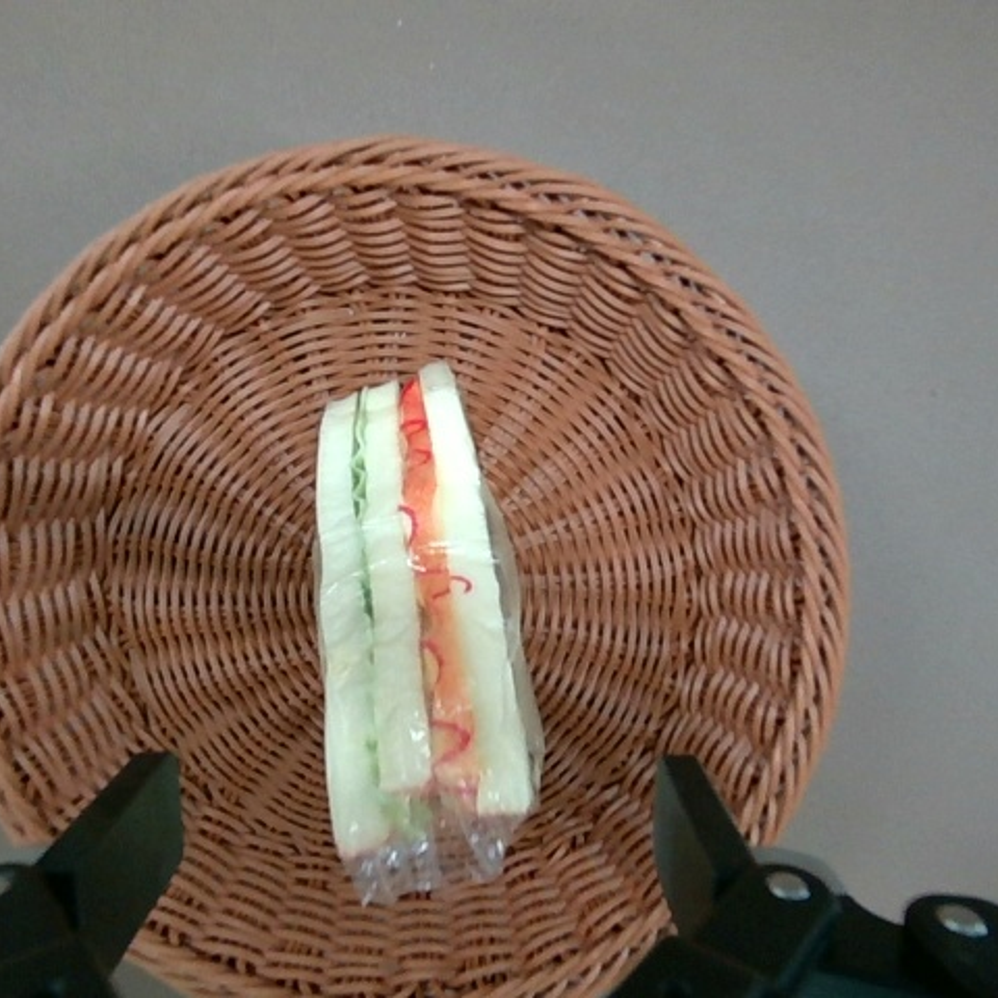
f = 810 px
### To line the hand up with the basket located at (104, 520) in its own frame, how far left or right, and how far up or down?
To line the gripper up with the basket located at (104, 520) in its own frame, it should move 12.6 centimeters to the left and 2.6 centimeters up.

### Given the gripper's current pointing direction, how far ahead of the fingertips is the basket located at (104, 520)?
Estimated 13.7 centimeters.

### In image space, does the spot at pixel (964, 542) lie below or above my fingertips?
In the camera image, the spot at pixel (964, 542) is above the fingertips.

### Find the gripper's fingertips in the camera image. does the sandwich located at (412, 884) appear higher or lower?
The sandwich located at (412, 884) is lower in the camera image.

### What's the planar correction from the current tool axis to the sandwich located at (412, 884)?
You'd move 0.5 centimeters to the left and 4.6 centimeters down.

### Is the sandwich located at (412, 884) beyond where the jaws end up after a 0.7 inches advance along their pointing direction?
yes

